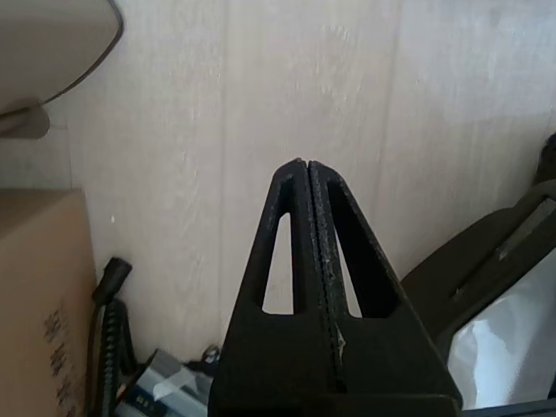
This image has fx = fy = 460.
[request] Depth reading at the point at (51, 347)?
[A] 55 centimeters
[B] 106 centimeters
[reply] [A] 55 centimeters
[request] Given the point at (349, 9) and the point at (511, 221), return the one farther from the camera.
[A] the point at (349, 9)
[B] the point at (511, 221)
[reply] [A] the point at (349, 9)
[request] Tell me the distance from the camera to the point at (22, 39).
[A] 35 centimeters
[B] 359 centimeters
[C] 165 centimeters
[D] 75 centimeters
[reply] [A] 35 centimeters
[request] Of the point at (535, 214) and the point at (138, 396), which is a longer way from the camera?
[A] the point at (535, 214)
[B] the point at (138, 396)
[reply] [B] the point at (138, 396)
[request] Need depth of the point at (131, 112) from the camera.
[A] 38 centimeters
[B] 59 centimeters
[C] 92 centimeters
[D] 25 centimeters
[reply] [B] 59 centimeters
